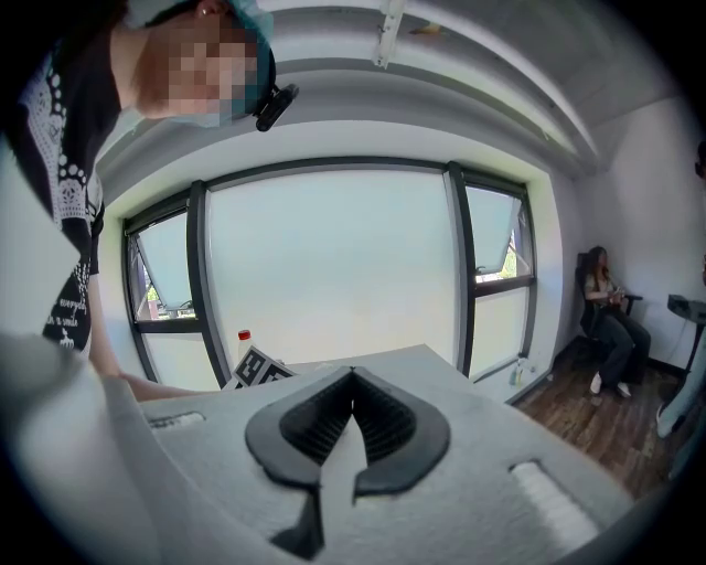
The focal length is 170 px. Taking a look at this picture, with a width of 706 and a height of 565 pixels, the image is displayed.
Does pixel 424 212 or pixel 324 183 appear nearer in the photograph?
pixel 324 183

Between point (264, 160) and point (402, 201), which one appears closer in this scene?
point (264, 160)

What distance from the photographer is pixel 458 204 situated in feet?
3.088

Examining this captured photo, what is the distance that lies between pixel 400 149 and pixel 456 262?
0.798 m

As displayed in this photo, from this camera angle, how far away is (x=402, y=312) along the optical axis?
103.2 cm

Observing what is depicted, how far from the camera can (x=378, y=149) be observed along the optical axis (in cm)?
78.7

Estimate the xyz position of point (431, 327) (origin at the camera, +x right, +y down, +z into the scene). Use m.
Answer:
(0.528, 0.311, 1.073)

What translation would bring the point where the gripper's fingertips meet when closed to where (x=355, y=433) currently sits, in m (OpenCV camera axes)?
(0.008, 0.288, 0.195)

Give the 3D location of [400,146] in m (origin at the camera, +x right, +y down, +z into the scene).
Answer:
(0.253, -0.751, 0.757)

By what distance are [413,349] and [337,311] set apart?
482 mm

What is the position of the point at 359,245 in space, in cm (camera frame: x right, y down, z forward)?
(2.3, -21.4, 96.2)

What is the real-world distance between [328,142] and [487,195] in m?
1.346

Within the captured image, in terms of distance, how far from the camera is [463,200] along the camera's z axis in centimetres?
93.5

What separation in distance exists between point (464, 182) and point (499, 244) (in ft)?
2.290

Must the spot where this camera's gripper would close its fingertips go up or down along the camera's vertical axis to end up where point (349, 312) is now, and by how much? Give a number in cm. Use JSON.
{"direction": "down", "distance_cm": 13.0}

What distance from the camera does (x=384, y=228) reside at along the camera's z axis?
3.202 feet

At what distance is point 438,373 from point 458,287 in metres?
0.778

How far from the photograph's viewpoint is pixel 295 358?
0.959m

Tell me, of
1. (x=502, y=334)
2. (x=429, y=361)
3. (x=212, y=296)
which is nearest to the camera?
(x=429, y=361)

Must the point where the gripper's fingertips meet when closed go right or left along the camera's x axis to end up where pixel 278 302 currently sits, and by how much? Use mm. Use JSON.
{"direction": "left", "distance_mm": 440}

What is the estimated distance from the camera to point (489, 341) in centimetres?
115.5

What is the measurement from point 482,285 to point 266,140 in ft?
5.102

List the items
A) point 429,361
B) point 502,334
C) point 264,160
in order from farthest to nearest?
point 502,334
point 264,160
point 429,361

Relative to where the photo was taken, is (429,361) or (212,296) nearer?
(429,361)

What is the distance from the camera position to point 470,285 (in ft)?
3.226

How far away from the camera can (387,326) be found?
1025 mm

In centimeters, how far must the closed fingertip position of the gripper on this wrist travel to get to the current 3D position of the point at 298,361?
102.6
